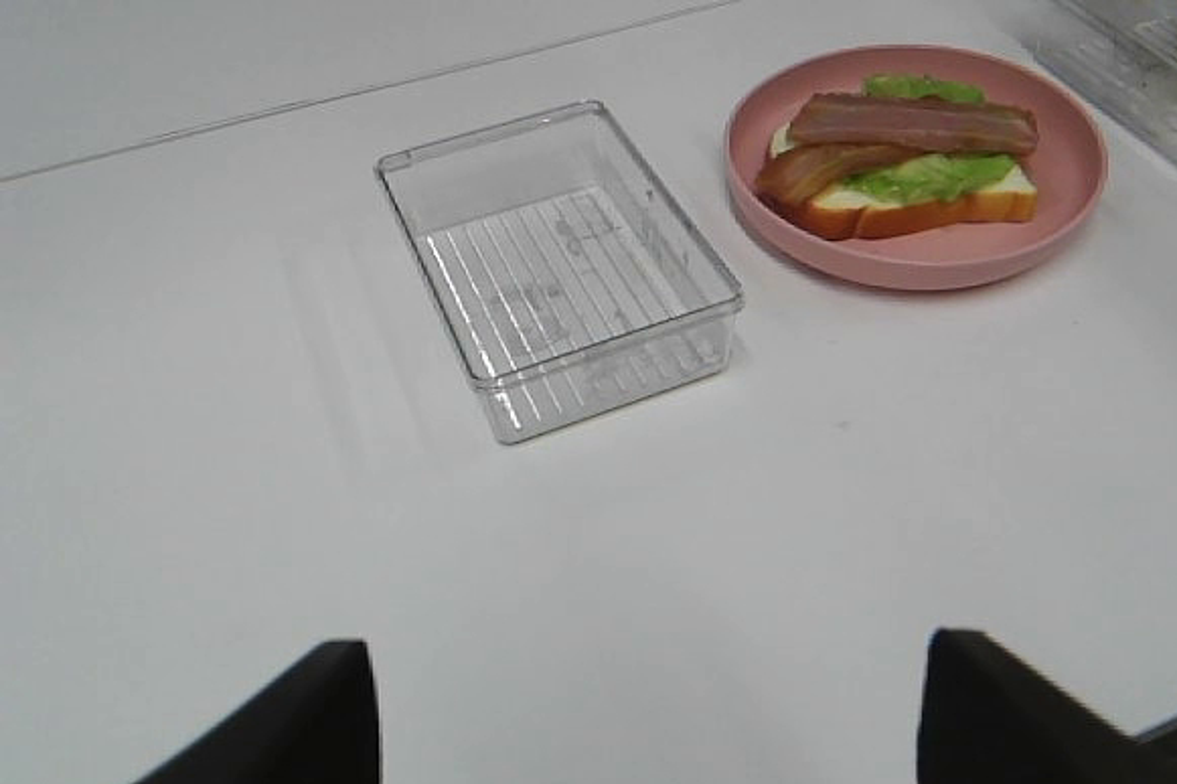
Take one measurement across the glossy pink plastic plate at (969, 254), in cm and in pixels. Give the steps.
Physical size ≈ 20.3 cm
Edges: (728, 168), (1105, 168)
Size in the image = 1105 - 728 = 377 px
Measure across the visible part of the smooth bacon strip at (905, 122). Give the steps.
Physical size ≈ 13.4 cm
Edges: (795, 117), (1036, 129)
Size in the image = sqrt((1036 - 795)^2 + (129 - 117)^2) = 241 px
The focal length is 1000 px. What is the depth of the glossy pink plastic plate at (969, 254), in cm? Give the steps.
Distance = focal length * physical size / size in the image = 1000 * 20.3 / 377 = 53.8 cm
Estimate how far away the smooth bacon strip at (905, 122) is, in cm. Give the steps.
Distance = focal length * physical size / size in the image = 1000 * 13.4 / 241 = 55.6 cm
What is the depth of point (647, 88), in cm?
66.9
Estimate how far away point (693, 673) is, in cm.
39.1
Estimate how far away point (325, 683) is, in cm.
10.2
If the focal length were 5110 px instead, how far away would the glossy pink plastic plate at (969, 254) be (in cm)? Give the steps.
Distance = focal length * physical size / size in the image = 5110 * 20.3 / 377 = 275.2 cm
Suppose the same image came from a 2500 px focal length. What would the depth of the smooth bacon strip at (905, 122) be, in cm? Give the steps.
Distance = focal length * physical size / size in the image = 2500 * 13.4 / 241 = 139.0 cm
